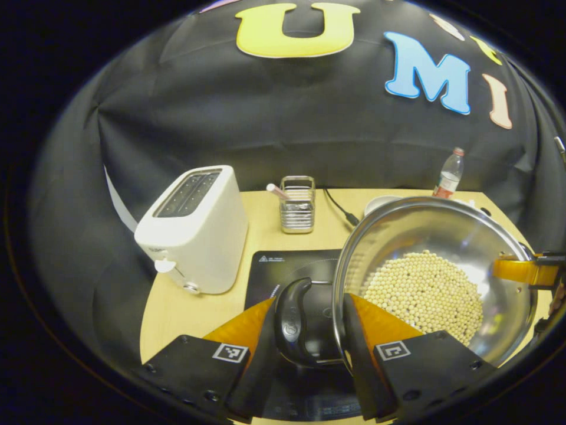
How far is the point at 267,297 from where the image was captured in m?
0.258

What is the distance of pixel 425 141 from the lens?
0.441 metres

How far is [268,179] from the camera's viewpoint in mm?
562

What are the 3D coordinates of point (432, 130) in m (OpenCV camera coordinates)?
(0.469, -0.309, 0.410)

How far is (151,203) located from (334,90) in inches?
28.79

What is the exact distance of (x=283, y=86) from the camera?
14.62 inches

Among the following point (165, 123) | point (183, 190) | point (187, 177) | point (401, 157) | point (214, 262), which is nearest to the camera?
point (214, 262)

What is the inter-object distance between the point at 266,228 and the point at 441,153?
0.658 metres

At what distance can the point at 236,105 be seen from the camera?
40.3cm

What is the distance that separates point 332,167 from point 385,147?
0.187m

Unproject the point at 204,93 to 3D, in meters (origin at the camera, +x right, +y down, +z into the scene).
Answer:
(-0.218, -0.347, 0.368)

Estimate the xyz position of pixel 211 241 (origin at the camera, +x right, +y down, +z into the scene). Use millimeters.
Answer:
(-110, 49, 270)

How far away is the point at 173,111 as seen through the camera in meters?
0.388

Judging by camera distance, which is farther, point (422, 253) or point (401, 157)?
point (401, 157)

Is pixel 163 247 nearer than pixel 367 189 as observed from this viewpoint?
Yes

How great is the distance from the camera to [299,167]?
0.535 m

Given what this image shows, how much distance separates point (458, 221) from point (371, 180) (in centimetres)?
40.4

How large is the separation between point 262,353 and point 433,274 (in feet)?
0.772

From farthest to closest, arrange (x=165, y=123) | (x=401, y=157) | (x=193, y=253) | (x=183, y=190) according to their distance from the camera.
(x=401, y=157) → (x=165, y=123) → (x=183, y=190) → (x=193, y=253)

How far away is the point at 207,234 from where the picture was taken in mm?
258

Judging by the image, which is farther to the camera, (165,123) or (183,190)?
(165,123)

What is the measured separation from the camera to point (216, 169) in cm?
37.1

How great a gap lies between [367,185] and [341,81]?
1.270 ft
